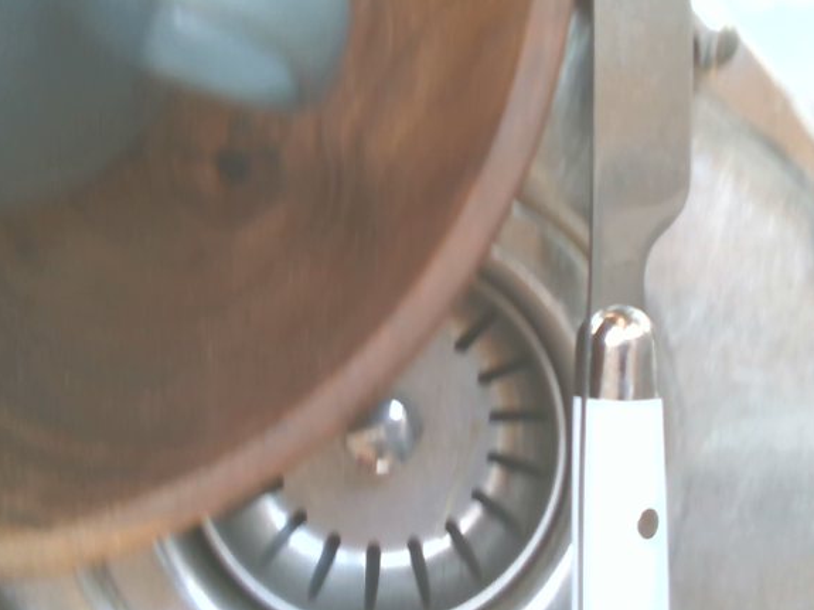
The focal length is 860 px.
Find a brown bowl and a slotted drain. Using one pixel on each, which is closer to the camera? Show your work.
Brown bowl: pixel (186, 321), depth ≈ 15.1 cm
Slotted drain: pixel (421, 537), depth ≈ 18.9 cm
Comparison: 15.1 < 18.9
Closer: brown bowl
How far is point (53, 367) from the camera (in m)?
0.150
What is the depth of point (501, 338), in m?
0.180
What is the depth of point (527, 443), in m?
0.185
